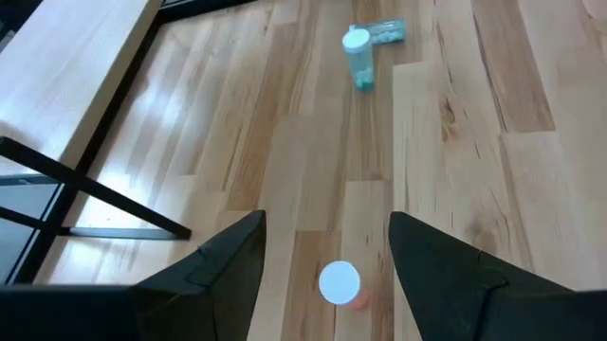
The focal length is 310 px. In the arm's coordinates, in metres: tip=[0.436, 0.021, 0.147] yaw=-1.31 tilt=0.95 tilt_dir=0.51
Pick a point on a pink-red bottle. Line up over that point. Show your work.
Pink-red bottle: at (339, 285)
Spot straight below the gripper: (384, 300)
Error right in the image ≈ -0.021 m
Error up in the image ≈ 0.000 m
Image right, in the arm's axes = (cos(yaw), sin(yaw)) = (cos(-1.31), sin(-1.31)) = (0.258, -0.966)
Image up, in the arm's axes = (-sin(yaw), cos(yaw)) = (0.966, 0.258)
Move = error right × image right + error up × image up = -0.021 × (0.258, -0.966) + 0.000 × (0.966, 0.258) = (-0.005, 0.020) m
Target = tip + move = (0.436, 0.021) + (-0.005, 0.020) = (0.431, 0.041) m
Length of the move = √((-0.005)² + 0.020²) = 0.021 m
Lined up before the move (within 0.02 m)? 0.021 ≥ 0.02, so no
